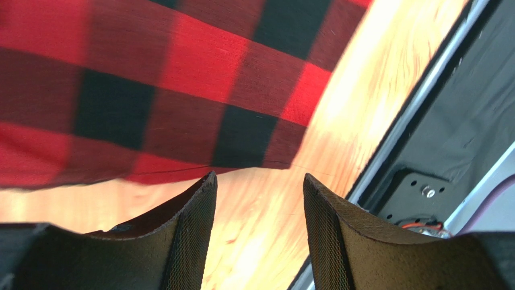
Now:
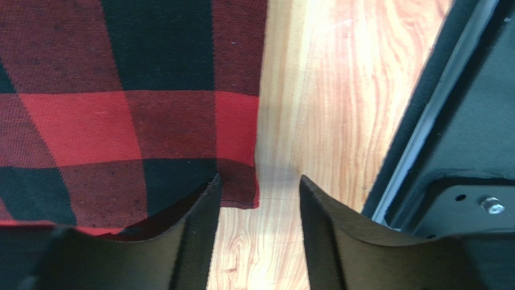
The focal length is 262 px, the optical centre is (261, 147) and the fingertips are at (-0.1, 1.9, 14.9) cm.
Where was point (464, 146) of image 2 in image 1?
[419, 147]
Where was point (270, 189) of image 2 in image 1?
[300, 156]
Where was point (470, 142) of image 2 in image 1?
[422, 145]
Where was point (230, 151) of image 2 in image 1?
[293, 112]
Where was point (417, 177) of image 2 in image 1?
[390, 166]
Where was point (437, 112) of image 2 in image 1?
[408, 121]
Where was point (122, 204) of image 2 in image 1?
[192, 140]
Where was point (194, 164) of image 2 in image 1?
[260, 120]
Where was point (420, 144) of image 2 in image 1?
[396, 141]
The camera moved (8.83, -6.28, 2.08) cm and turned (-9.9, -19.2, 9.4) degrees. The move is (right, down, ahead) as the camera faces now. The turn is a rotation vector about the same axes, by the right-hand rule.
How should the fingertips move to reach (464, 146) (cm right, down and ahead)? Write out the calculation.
In image 1: (419, 147)
Lens distortion: small
Corrected for the turn = (419, 147) rotated by (9.9, 19.2, -9.4) degrees = (577, 48)
Shift in x = 577 - 464 = 113 px
Pixels from centre = 577 - 261 = 316 px
Depth = (focal length * move right - pixels from centre * move ahead) / shift = (262 * 8.83 - 316 * 2.08) / 113 = (2313.46 - 657.28) / 113 = 1656.18 / 113 = 14.7 cm
Right of the camera: about 11.6 cm
Down from the camera: about 0.0 cm
From the fingertips = (right, down, depth) - fingertips = (11.6, 0.0, 14.7) - (-0.1, 1.9, 14.9) = (11.7, -1.9, -0.2) cm
Between the fingers? no
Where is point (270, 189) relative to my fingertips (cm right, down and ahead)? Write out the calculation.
In image 1: (300, 156)
Lens distortion: small
Corrected for the turn = (300, 156) rotated by (9.9, 19.2, -9.4) degrees = (396, 93)
Shift in x = 396 - 270 = 126 px
Pixels from centre = 396 - 261 = 135 px
Depth = (focal length * move right - pixels from centre * move ahead) / shift = (262 * 8.83 - 135 * 2.08) / 126 = (2313.46 - 280.8) / 126 = 2032.66 / 126 = 16.1 cm
Right of the camera = (x - centre x) * depth / focal length = (270 - 261) * 16.1 / 262 = 0.6 cm
Down from the camera = (y - centre y) * depth / focal length = (189 - 147) * 16.1 / 262 = 2.6 cm
From the fingertips = (right, down, depth) - fingertips = (0.6, 2.6, 16.1) - (-0.1, 1.9, 14.9) = (0.7, 0.7, 1.2) cm
Between the fingers? maybe
